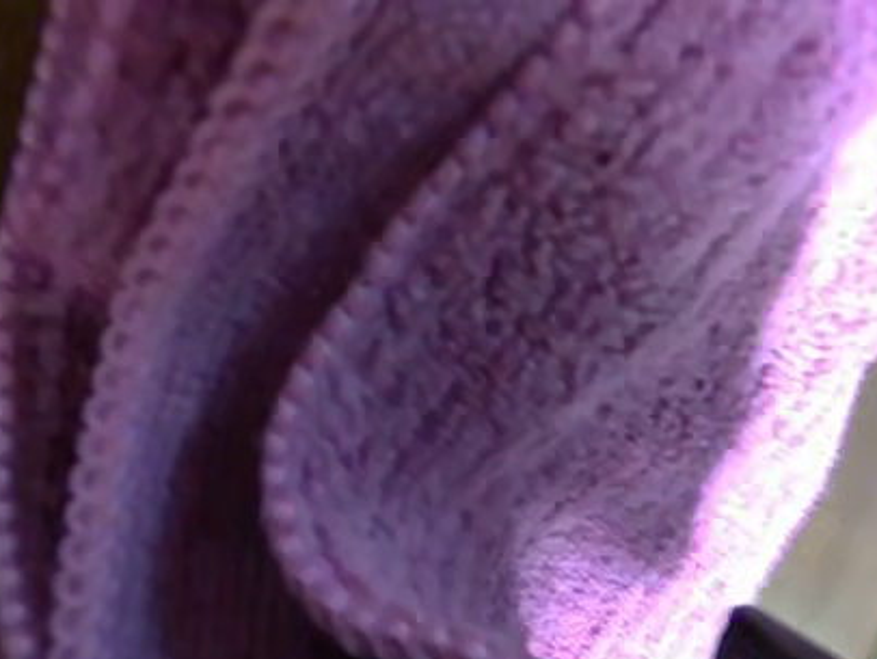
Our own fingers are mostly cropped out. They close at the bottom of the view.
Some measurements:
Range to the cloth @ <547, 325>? Approximately 7.7 centimeters
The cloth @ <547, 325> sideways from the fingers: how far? 1.5 centimeters right
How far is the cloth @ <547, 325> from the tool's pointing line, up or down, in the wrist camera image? 4.5 centimeters up
